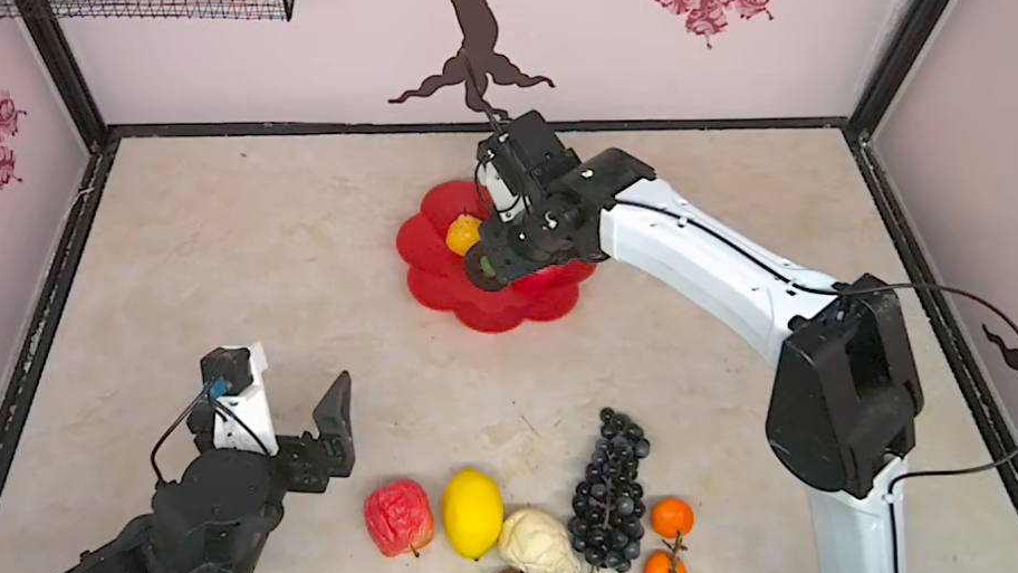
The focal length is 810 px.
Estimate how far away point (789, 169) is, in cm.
119.5
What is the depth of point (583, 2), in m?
1.134
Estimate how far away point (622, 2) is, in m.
1.131
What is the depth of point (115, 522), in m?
0.580
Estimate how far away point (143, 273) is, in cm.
107.0
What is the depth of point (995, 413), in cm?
99.1
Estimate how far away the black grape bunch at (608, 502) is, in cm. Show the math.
Physical span ≈ 12.6 cm
Endpoints: (605, 565), (612, 438)
Span in the image = √((612 - 605)² + (565 - 438)²) = 127 px
Distance = focal length × physical span / span in the image = 810 × 12.6 / 127 = 80.4 cm
